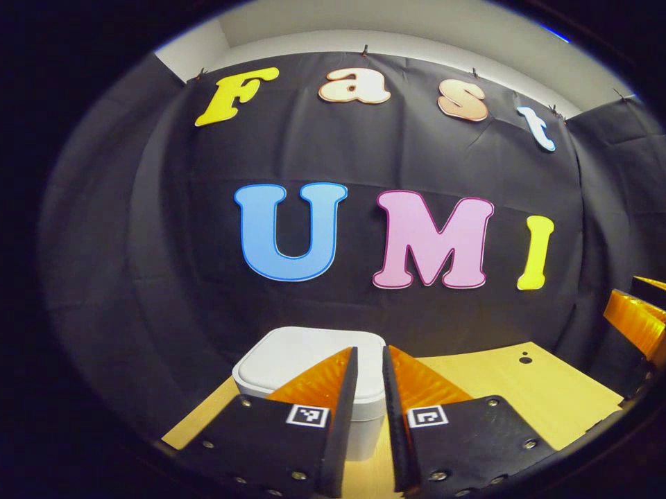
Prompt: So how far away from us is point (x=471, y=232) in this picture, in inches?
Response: 21.7 inches

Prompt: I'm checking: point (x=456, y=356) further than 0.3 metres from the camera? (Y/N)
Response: Y

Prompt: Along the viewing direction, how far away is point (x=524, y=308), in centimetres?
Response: 55.4 centimetres

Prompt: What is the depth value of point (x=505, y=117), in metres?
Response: 0.466 metres

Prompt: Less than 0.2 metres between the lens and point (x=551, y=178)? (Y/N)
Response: N

